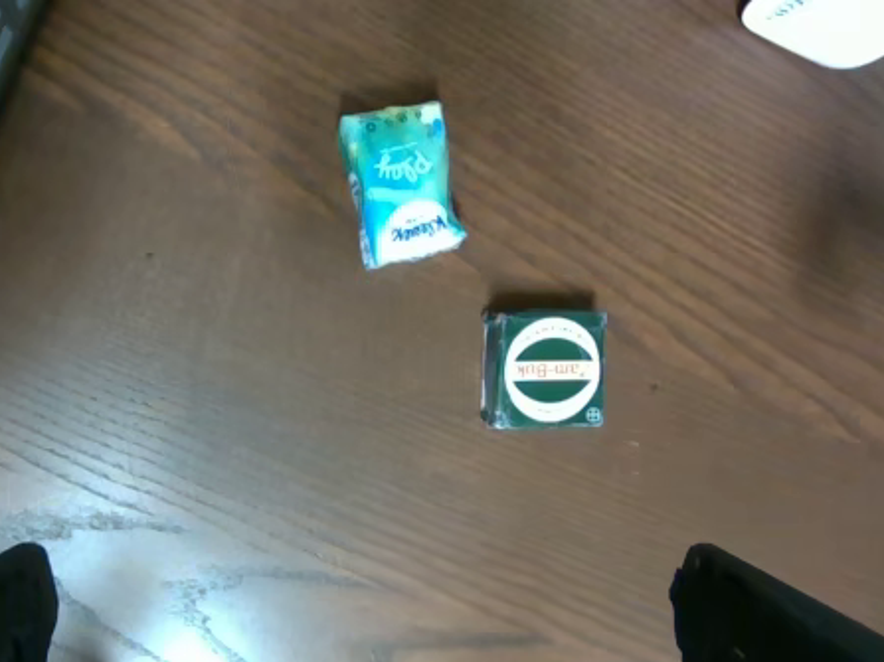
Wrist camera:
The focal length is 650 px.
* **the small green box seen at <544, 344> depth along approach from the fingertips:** 240 millimeters.
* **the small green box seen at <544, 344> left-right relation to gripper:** Right.
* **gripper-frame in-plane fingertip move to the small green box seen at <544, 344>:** Right by 100 millimeters, down by 73 millimeters.
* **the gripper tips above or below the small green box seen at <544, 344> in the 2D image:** Below.
